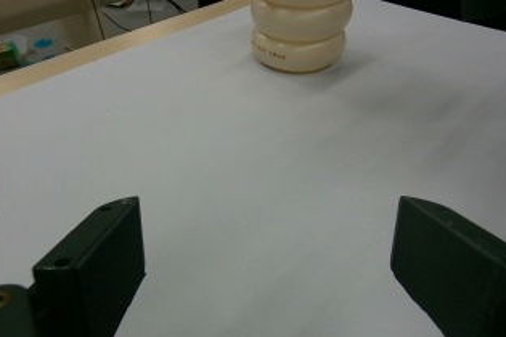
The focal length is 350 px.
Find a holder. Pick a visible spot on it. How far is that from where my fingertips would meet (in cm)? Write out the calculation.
Where the fingertips would meet: pixel (270, 215), depth ≈ 11.4 cm
Holder: pixel (299, 37), depth ≈ 33.8 cm
Ahead = object depth − fingertip depth = 33.8 − 11.4 = 22.4 cm
Right of the fingertips ≈ 4.8 cm
Down from the fingertips ≈ -15.8 cm
Distance = √(ahead² + right² + down²) = √(22.4² + 4.8² + (-15.8)²) = 27.8 cm
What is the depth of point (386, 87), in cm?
35.2
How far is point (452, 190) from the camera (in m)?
0.25
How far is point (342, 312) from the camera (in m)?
0.19
